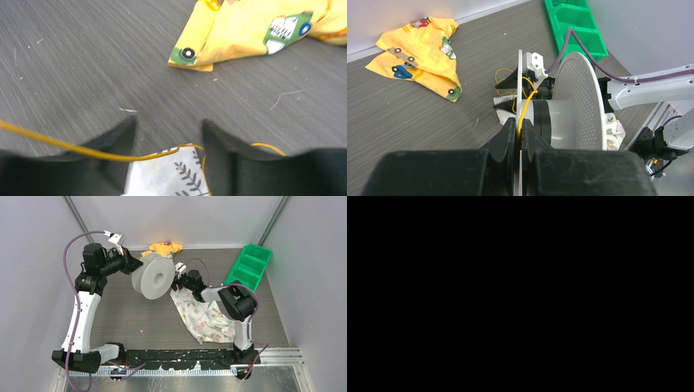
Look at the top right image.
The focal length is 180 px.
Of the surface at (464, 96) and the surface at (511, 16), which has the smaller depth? The surface at (464, 96) is closest.
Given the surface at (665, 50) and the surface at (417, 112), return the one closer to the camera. Looks like the surface at (417, 112).
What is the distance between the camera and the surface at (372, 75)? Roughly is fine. Around 0.47 meters.
